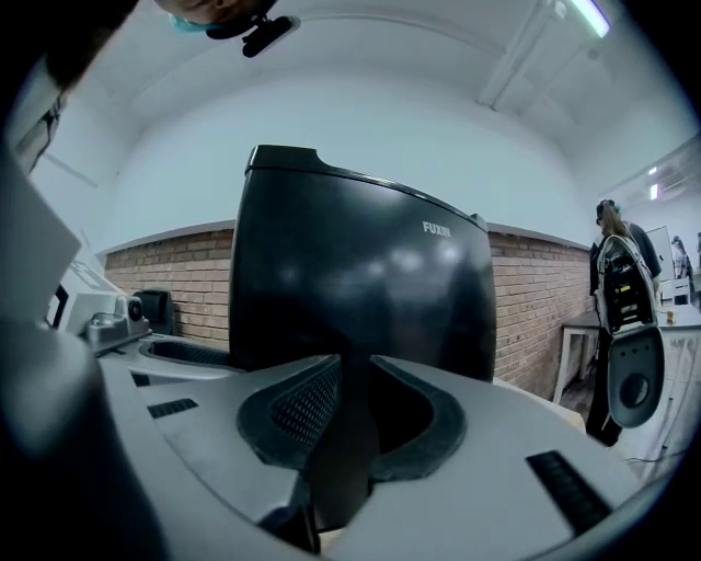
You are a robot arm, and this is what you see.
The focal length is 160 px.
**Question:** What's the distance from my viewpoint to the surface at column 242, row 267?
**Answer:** roughly 12.3 centimetres

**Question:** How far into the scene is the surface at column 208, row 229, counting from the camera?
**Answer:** roughly 68.7 centimetres

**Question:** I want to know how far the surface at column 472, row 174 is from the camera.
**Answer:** roughly 73.6 centimetres

